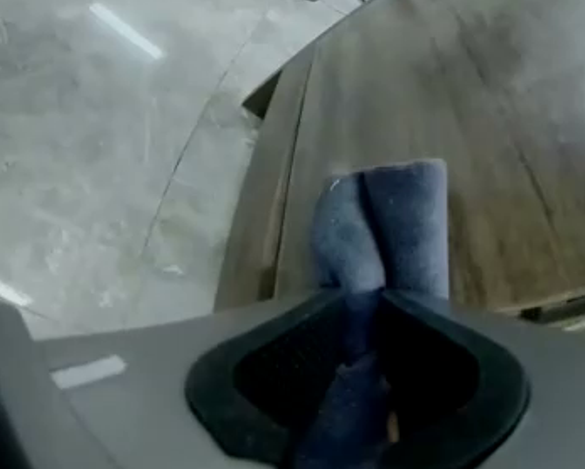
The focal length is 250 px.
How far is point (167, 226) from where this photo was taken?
37.4 cm

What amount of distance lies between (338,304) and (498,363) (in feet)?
0.231

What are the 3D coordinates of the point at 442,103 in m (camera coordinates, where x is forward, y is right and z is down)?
(0.126, 0.093, -0.081)

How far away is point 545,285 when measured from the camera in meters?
0.070

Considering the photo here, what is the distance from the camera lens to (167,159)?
0.383 meters

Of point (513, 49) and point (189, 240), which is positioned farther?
point (189, 240)

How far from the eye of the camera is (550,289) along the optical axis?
68mm

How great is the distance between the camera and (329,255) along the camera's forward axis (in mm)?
129

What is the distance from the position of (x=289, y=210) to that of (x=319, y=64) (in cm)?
20.5

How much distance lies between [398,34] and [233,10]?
524mm

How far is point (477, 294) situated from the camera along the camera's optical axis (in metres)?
0.092

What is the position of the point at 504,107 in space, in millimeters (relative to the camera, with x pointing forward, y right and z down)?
(93, 113, -64)

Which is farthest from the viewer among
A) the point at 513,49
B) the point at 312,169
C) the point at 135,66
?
the point at 135,66

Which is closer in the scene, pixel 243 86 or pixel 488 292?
pixel 488 292

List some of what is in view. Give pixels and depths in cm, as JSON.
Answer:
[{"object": "folded blue cloth", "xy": [385, 230], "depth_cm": 11.9}, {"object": "door", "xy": [579, 130], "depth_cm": 6.1}]

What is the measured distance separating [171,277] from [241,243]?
171 mm

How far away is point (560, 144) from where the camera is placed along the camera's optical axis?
69mm

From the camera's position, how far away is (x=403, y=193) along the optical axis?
0.368ft
